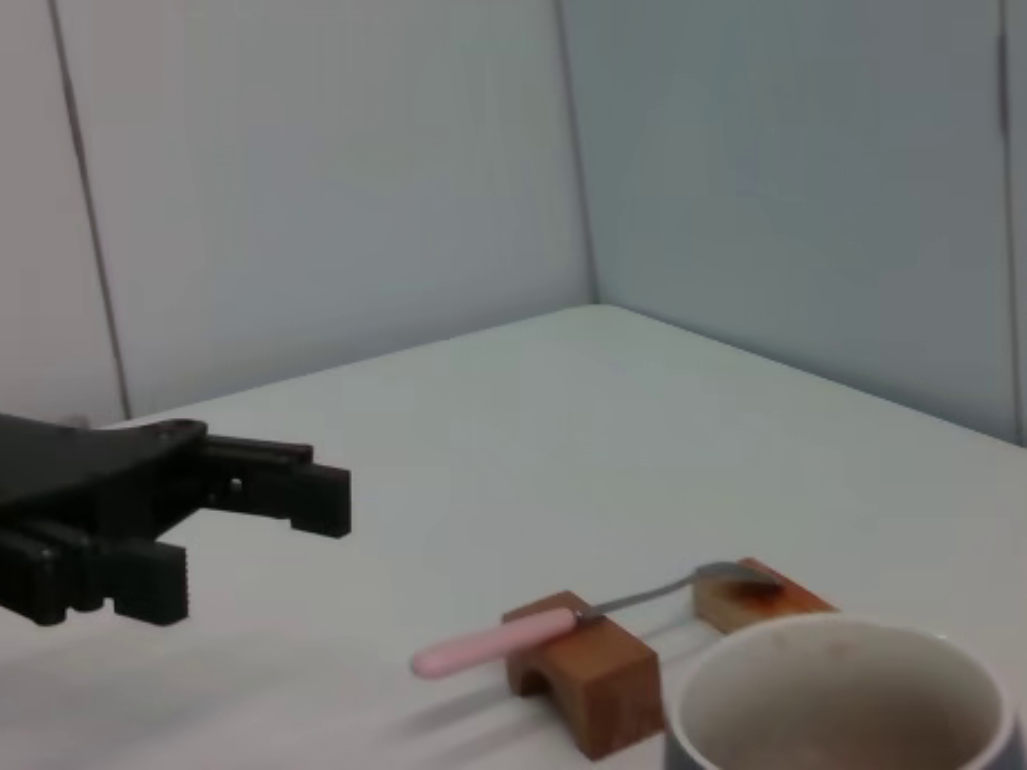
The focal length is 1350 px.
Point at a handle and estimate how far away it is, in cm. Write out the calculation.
Position in the image: (491, 645)
Edges: (411, 669), (575, 617)
Apparent size = √((575 - 411)² + (669 - 617)²) = 172 px
Actual size ≈ 6.0 cm
Distance = focal length · actual size / apparent size = 1350 · 6.0 / 172 = 47.1 cm
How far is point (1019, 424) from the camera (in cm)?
66.9
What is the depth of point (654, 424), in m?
0.75
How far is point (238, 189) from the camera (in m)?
0.88
